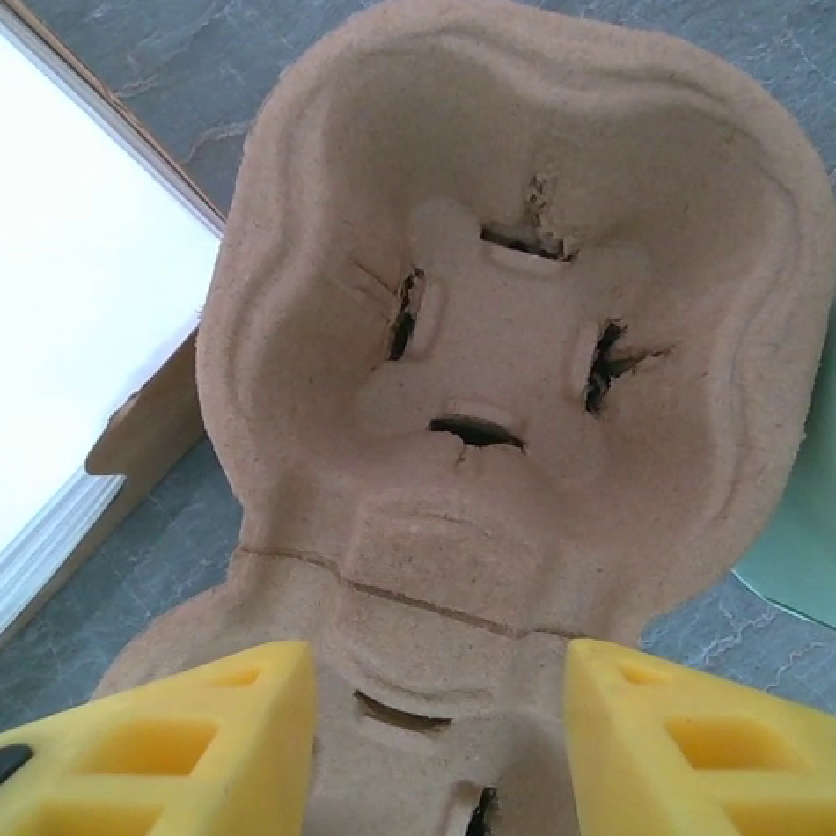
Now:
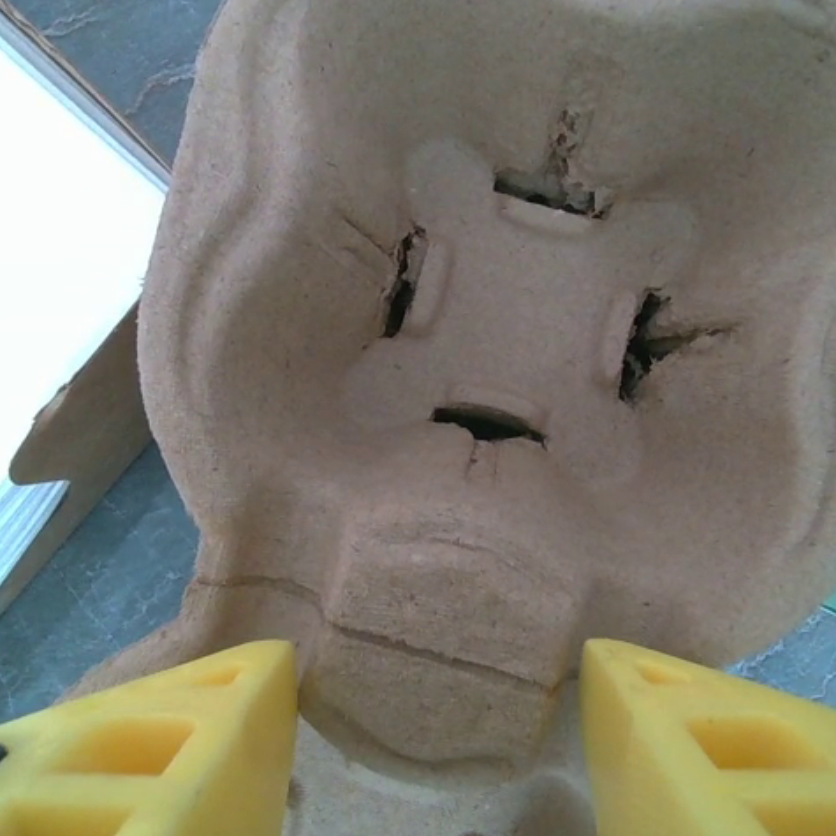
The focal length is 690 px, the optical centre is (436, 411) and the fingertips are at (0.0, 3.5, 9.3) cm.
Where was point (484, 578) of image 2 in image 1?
[467, 544]
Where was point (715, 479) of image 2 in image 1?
[658, 472]
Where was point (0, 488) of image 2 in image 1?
[72, 478]
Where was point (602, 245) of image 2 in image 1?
[571, 284]
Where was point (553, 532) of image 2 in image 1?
[523, 511]
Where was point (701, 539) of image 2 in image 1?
[645, 519]
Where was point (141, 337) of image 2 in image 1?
[200, 357]
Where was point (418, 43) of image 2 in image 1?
[416, 125]
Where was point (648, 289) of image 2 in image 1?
[609, 320]
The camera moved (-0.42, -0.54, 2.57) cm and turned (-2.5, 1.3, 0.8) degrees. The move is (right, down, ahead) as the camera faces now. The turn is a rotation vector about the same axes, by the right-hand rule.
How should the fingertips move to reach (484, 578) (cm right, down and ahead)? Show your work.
Same point in image 1: (467, 544)
Lens distortion: small
With the camera's turn undone = (467, 544) rotated by (2.5, -1.3, -0.8) degrees = (453, 513)
Shift in y = 513 - 578 = -65 px
Pixels from centre = 513 - 411 = 102 px
Depth = (focal length * move down - pixels from centre * move ahead) / shift = (690 * (-0.54) - 102 * 2.57) / (-65) = (-372.6 - 262.14) / (-65) = -634.74 / (-65) = 9.8 cm
Right of the camera = (x - centre x) * depth / focal length = (484 - 436) * 9.8 / 690 = 0.7 cm
Down from the camera = (y - centre y) * depth / focal length = (578 - 411) * 9.8 / 690 = 2.4 cm
Offset = (right, down, depth) - fingertips = (0.7, 2.4, 9.8) - (0.0, 3.5, 9.3) = (0.7, -1.1, 0.5) cm
Between the fingers? maybe
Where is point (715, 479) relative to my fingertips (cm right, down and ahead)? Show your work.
Same point in image 1: (658, 472)
Lens distortion: small
With the camera's turn undone = (658, 472) rotated by (2.5, -1.3, -0.8) degrees = (641, 438)
Shift in x = 641 - 715 = -74 px
Pixels from centre = 641 - 436 = 205 px
Depth = (focal length * move right - pixels from centre * move ahead) / shift = (690 * (-0.42) - 205 * 2.57) / (-74) = (-289.8 - 526.85) / (-74) = -816.65 / (-74) = 11.0 cm
Right of the camera = (x - centre x) * depth / focal length = (715 - 436) * 11.0 / 690 = 4.4 cm
Down from the camera = (y - centre y) * depth / focal length = (479 - 411) * 11.0 / 690 = 1.1 cm
Offset = (right, down, depth) - fingertips = (4.4, 1.1, 11.0) - (0.0, 3.5, 9.3) = (4.4, -2.4, 1.7) cm
Between the fingers? no
